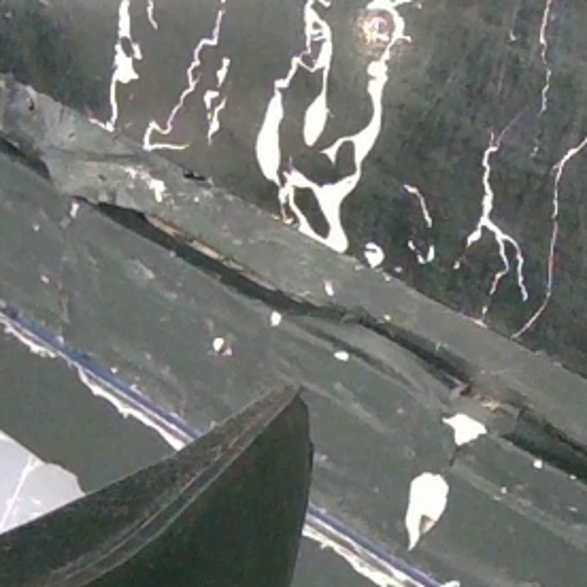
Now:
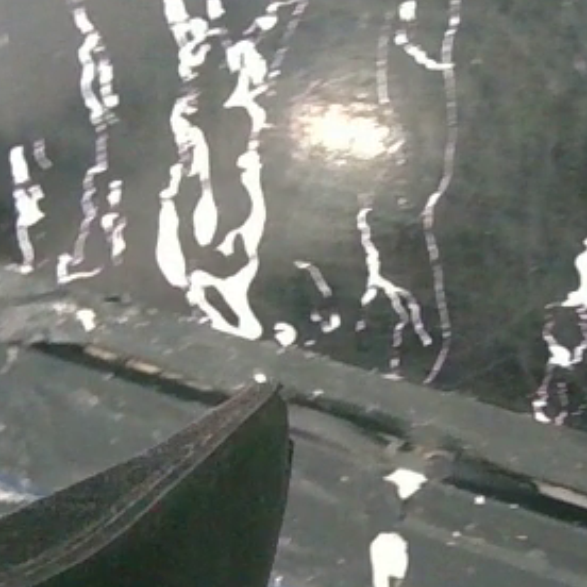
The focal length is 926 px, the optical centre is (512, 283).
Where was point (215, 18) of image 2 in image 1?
out of view
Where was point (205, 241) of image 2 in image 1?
[310, 141]
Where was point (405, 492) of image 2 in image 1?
[460, 438]
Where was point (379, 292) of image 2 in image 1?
[486, 235]
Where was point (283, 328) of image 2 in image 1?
[374, 248]
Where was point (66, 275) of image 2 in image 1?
[151, 142]
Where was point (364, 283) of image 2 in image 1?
[473, 223]
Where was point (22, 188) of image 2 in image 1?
[122, 42]
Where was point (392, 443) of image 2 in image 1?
[457, 386]
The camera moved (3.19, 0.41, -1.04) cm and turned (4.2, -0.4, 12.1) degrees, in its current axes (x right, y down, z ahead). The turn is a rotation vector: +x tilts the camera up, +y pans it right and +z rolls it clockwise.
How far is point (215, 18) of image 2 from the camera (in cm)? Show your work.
Same point in image 1: out of view, so can't triangulate
Depth by eye ≈ 25.9 cm
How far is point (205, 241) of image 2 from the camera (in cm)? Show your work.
Same point in image 1: (310, 141)
Lens distortion: small
With the camera's turn undone = (310, 141) rotated by (-4.2, 0.4, -12.1) degrees = (300, 254)
Parallax in x = 300 - 205 = 95 px
Pixels from centre = 300 - 512 = -212 px
Depth = (focal length * move right - pixels from centre * move ahead) / parallax = (926 * 3.19 - (-212) * (-1.04)) / 95 = (2953.94 - 220.48) / 95 = 2733.46 / 95 = 28.8 cm
